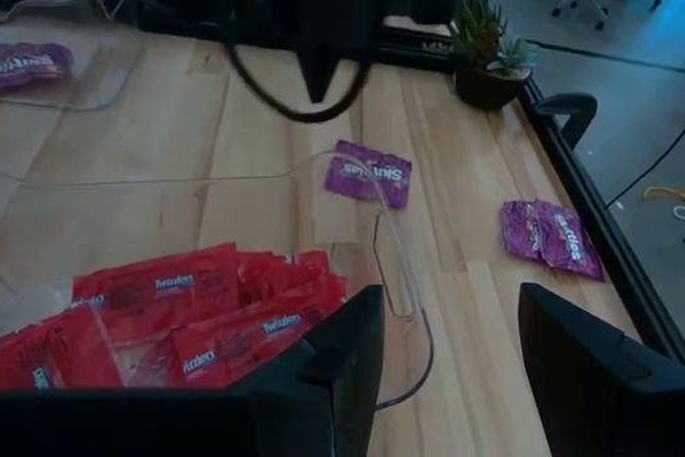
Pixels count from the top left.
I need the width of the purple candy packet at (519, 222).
3.9 cm

